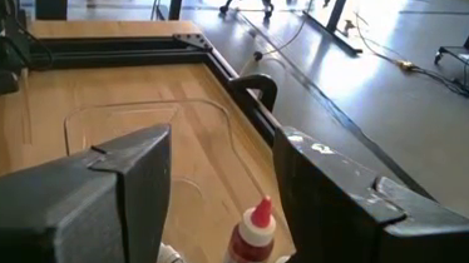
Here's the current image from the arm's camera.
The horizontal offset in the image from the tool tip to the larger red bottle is 3.3 cm right.
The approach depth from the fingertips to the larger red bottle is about 13.4 cm.
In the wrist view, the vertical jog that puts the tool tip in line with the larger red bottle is 16.3 cm down.
